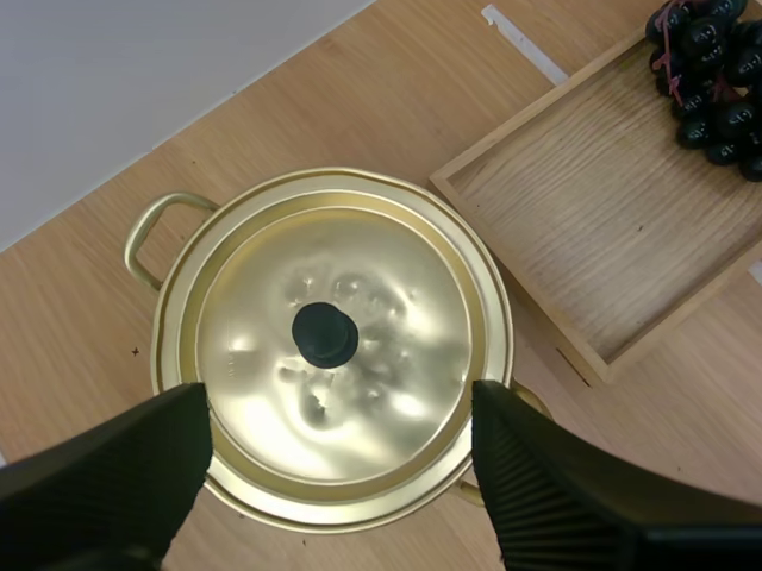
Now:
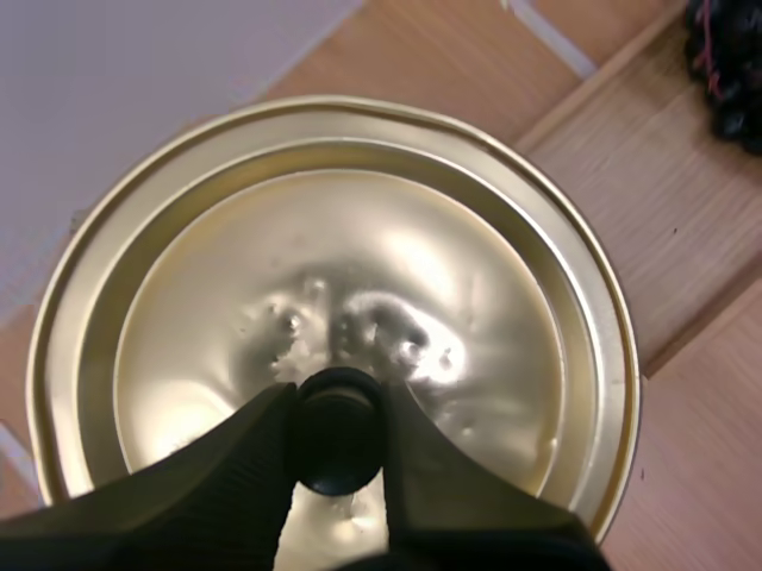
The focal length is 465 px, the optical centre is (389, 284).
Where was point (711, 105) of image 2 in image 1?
[676, 116]
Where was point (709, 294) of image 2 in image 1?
[672, 291]
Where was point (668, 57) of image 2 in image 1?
[638, 74]
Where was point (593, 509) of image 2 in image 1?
hidden
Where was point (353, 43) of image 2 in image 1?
[347, 42]
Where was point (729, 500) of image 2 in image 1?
hidden
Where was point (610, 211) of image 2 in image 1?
[578, 205]
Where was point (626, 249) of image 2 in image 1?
[593, 242]
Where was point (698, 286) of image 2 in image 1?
[662, 282]
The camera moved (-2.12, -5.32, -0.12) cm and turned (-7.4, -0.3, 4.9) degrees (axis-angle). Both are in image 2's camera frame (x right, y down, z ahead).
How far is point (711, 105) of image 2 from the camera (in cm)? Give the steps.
In image 1: (676, 116)
Lens distortion: small
Without the rotation = (676, 116) rotated by (7.4, 0.3, -4.9) degrees = (678, 17)
Disparity in y = 17 - 105 = -88 px
Pixels from centre = 17 - 284 = -267 px
Depth = (focal length * move down - pixels from centre * move ahead) / disparity = (465 * (-5.32) - (-267) * (-0.12)) / (-88) = (-2473.8 - 32.04) / (-88) = -2505.84 / (-88) = 28.5 cm
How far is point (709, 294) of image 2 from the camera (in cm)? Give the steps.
In image 1: (672, 291)
Lens distortion: small
Without the rotation = (672, 291) rotated by (7.4, 0.3, -4.9) degrees = (675, 206)
Disparity in y = 206 - 294 = -88 px
Pixels from centre = 206 - 284 = -78 px
Depth = (focal length * move down - pixels from centre * move ahead) / disparity = (465 * (-5.32) - (-78) * (-0.12)) / (-88) = (-2473.8 - 9.36) / (-88) = -2483.16 / (-88) = 28.2 cm
